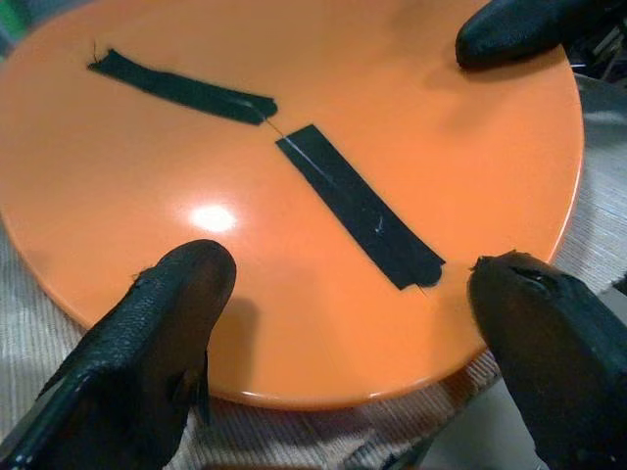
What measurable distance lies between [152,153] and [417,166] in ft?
0.33

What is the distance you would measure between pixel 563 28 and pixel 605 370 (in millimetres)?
141

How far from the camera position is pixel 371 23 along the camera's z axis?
0.18 m

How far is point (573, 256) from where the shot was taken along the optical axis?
0.401ft

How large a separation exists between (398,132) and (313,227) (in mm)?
54

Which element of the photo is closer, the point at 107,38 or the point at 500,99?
the point at 500,99

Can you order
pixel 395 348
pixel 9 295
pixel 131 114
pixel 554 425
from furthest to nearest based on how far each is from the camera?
pixel 131 114, pixel 9 295, pixel 395 348, pixel 554 425

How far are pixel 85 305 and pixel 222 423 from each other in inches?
2.07

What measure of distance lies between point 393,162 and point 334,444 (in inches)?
3.71

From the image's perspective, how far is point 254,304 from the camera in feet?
0.37

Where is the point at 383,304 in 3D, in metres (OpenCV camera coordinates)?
(0.019, 0.019, 0.113)

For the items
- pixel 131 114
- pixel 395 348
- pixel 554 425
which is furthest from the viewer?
pixel 131 114

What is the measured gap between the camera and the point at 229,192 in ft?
0.46

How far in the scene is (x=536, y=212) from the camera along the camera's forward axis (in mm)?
124

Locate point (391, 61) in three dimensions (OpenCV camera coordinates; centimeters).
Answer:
(3.2, -7.6, 17.2)

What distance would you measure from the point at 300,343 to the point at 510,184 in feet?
0.28

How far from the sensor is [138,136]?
156 mm

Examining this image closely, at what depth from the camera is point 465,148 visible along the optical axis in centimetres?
14.4

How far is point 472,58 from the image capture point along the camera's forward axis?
0.15 metres

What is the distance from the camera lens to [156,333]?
64 millimetres

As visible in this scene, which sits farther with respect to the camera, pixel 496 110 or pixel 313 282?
pixel 496 110

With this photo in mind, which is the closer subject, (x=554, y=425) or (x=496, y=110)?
(x=554, y=425)

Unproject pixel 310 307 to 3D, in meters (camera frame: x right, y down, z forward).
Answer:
(-0.002, 0.020, 0.114)
